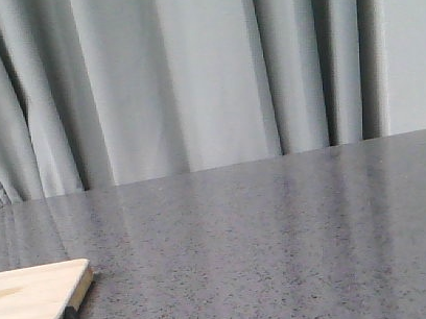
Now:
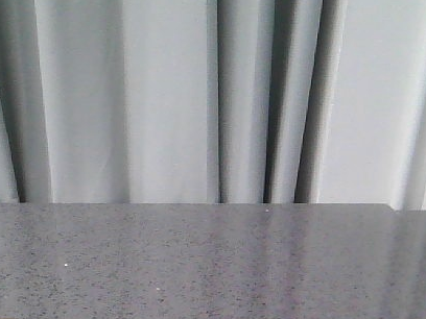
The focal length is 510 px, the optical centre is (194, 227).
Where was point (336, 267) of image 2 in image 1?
[421, 175]
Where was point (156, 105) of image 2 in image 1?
[199, 65]
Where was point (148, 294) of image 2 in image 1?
[216, 228]
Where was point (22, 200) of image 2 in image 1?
[86, 189]
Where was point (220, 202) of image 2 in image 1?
[283, 154]
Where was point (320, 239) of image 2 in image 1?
[397, 159]
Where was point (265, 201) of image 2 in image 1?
[332, 145]
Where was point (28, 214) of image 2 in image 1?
[93, 197]
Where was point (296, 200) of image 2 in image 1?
[365, 138]
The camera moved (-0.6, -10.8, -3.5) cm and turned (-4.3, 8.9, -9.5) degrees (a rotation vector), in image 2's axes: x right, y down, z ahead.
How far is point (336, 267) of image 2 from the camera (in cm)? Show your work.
In image 1: (421, 175)
Lens distortion: small
With the camera's turn undone = (421, 175) rotated by (4.3, -8.9, 9.5) degrees = (341, 170)
Parallax in y = 170 - 267 = -97 px
Pixels from centre = 170 - 227 = -57 px
Depth = (focal length * move down - pixels from centre * move ahead) / parallax = (510 * (-10.8) - (-57) * (-3.5)) / (-97) = (-5508 - 199.5) / (-97) = -5707.5 / (-97) = 58.8 cm
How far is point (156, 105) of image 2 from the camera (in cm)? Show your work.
In image 1: (199, 65)
Lens distortion: small
With the camera's turn undone = (199, 65) rotated by (4.3, -8.9, 9.5) degrees = (150, 17)
Parallax in y = 17 - 105 = -88 px
Pixels from centre = 17 - 227 = -210 px
Depth = (focal length * move down - pixels from centre * move ahead) / parallax = (510 * (-10.8) - (-210) * (-3.5)) / (-88) = (-5508 - 735) / (-88) = -6243 / (-88) = 70.9 cm
